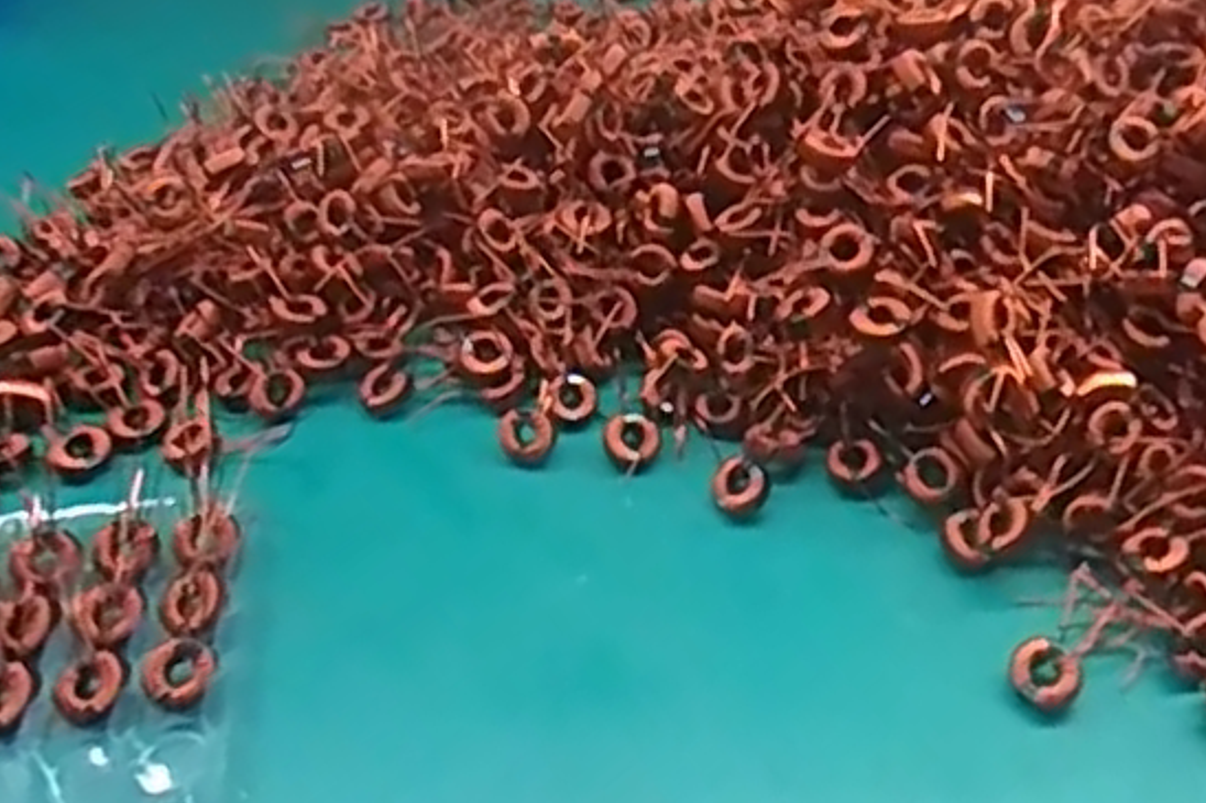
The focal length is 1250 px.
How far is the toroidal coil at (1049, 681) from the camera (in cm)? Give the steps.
Opposite edges: (1045, 637), (1045, 715)
Real size ≈ 3.1 cm
Size in pixels = 715 − 637 = 78 px
Depth = focal length × real size ÷ size in pixels = 1250 × 3.1 ÷ 78 = 49.7 cm
